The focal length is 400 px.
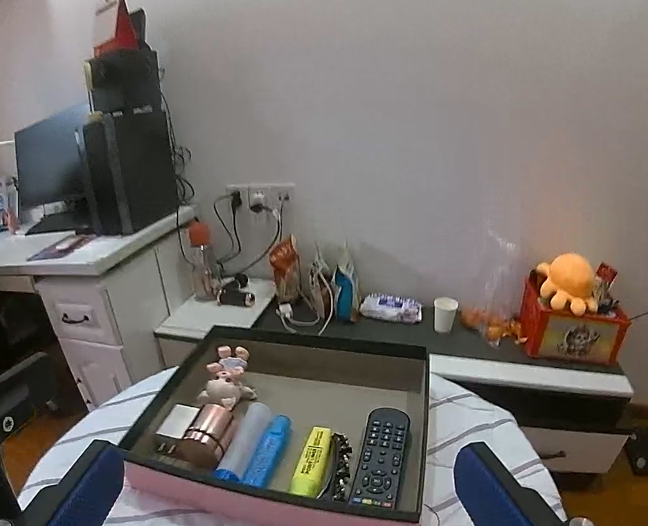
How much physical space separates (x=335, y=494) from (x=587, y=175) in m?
1.188

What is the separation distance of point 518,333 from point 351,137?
0.786m

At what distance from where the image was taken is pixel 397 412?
15.72 inches

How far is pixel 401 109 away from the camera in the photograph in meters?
1.115

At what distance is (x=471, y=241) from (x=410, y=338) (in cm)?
36.2

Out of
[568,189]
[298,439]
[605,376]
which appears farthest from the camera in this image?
[568,189]

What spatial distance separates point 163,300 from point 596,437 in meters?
1.426

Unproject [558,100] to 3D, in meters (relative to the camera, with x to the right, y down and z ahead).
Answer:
(0.706, -0.519, 0.973)

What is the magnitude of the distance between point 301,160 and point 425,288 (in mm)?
571

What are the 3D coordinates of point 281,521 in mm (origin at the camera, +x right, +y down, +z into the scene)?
(-32, 213, 278)

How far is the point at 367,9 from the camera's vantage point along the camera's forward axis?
1026 mm

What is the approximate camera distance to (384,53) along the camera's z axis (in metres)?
1.067

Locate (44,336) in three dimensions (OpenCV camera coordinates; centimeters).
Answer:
(-114.0, 25.6, 131.4)

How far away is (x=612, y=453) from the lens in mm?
900

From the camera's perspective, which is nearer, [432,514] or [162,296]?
[432,514]

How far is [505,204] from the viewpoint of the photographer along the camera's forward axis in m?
1.123

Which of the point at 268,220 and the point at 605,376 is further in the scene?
the point at 268,220

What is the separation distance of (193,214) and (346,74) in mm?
704

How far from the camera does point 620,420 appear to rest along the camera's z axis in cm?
88.5

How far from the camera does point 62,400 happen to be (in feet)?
4.588

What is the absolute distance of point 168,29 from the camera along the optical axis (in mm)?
1162

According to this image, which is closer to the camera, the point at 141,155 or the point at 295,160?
the point at 141,155

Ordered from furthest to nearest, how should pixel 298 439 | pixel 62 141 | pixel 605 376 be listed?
pixel 62 141
pixel 605 376
pixel 298 439
